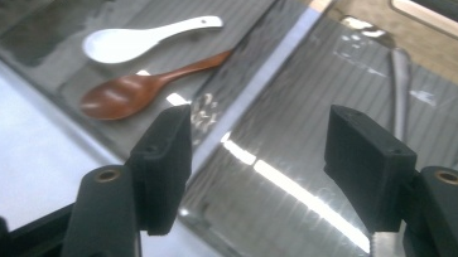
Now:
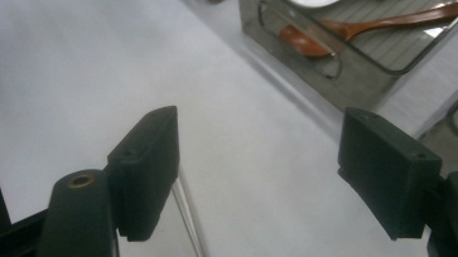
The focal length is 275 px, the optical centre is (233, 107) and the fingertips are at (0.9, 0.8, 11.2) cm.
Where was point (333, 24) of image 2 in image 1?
[141, 78]
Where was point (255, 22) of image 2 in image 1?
[56, 93]
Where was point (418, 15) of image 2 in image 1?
[220, 57]
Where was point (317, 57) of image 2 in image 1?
[128, 117]
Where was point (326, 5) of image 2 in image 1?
[138, 57]
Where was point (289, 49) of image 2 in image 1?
[96, 120]
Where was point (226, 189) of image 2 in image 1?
out of view
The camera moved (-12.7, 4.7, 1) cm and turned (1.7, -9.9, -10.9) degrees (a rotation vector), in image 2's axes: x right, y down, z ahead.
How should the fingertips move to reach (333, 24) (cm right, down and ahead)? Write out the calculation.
Same point in image 1: (141, 78)
Lens distortion: small
Corrected for the turn = (141, 78) rotated by (-1.7, 9.9, 10.9) degrees = (197, 75)
Shift in x = 197 − 333 = -136 px
Pixels from centre = 197 − 233 = -36 px
Depth = (focal length × move right − pixels from centre × move ahead) ÷ shift = (275 × (-12.7) − (-36) × 1) ÷ (-136) = (-3492.5 − (-36)) ÷ (-136) = -3456.5 ÷ (-136) = 25.4 cm
Right of the camera = (x − centre x) × depth ÷ focal length = (333 − 233) × 25.4 ÷ 275 = 9.2 cm
Down from the camera = (y − centre y) × depth ÷ focal length = (24 − 107) × 25.4 ÷ 275 = -7.7 cm
Offset = (right, down, depth) − fingertips = (9.2, -7.7, 25.4) − (0.9, 0.8, 11.2) = (8.3, -8.5, 14.2) cm
Between the fingers? no
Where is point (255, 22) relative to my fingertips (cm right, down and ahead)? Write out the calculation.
Same point in image 1: (56, 93)
Lens distortion: small
Corrected for the turn = (56, 93) rotated by (-1.7, 9.9, 10.9) degrees = (122, 76)
Shift in x = 122 − 255 = -133 px
Pixels from centre = 122 − 233 = -111 px
Depth = (focal length × move right − pixels from centre × move ahead) ÷ shift = (275 × (-12.7) − (-111) × 1) ÷ (-133) = (-3492.5 − (-111)) ÷ (-133) = -3381.5 ÷ (-133) = 25.4 cm
Right of the camera = (x − centre x) × depth ÷ focal length = (255 − 233) × 25.4 ÷ 275 = 2.0 cm
Down from the camera = (y − centre y) × depth ÷ focal length = (22 − 107) × 25.4 ÷ 275 = -7.9 cm
Offset = (right, down, depth) − fingertips = (2.0, -7.9, 25.4) − (0.9, 0.8, 11.2) = (1.1, -8.7, 14.2) cm
Between the fingers? no
